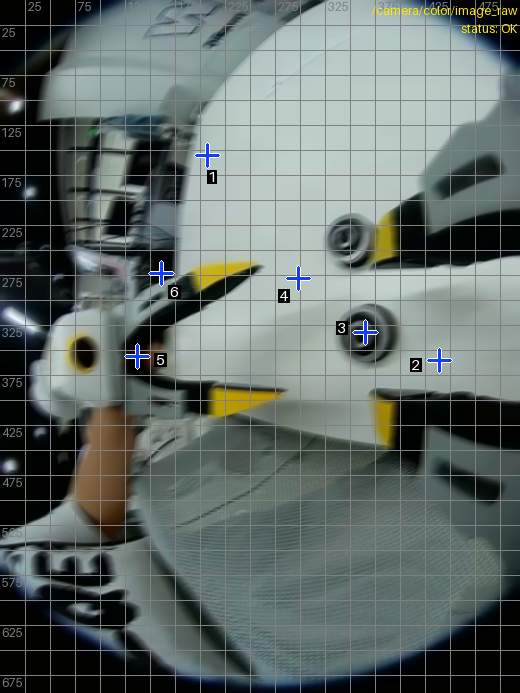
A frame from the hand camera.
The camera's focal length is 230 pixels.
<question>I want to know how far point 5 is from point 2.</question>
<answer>24.0 cm</answer>
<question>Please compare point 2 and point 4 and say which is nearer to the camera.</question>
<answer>point 2</answer>
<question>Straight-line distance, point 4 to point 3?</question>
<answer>10.2 cm</answer>
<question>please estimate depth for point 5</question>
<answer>18.3 cm</answer>
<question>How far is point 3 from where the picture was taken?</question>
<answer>14.8 cm</answer>
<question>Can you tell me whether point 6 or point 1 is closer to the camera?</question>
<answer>point 1</answer>
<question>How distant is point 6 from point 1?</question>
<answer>213.8 cm</answer>
